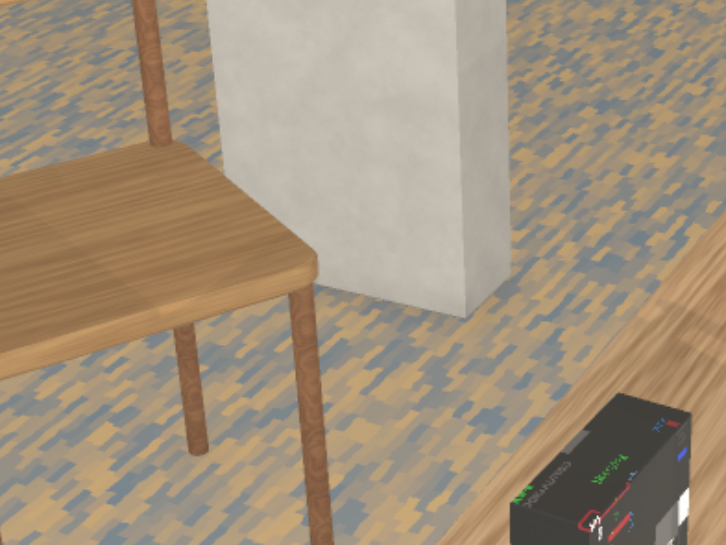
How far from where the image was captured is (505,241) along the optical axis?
2812 millimetres

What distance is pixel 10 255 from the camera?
1998 mm

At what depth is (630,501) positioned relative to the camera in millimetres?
717

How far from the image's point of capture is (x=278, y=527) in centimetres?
229.7

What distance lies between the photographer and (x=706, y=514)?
0.979m
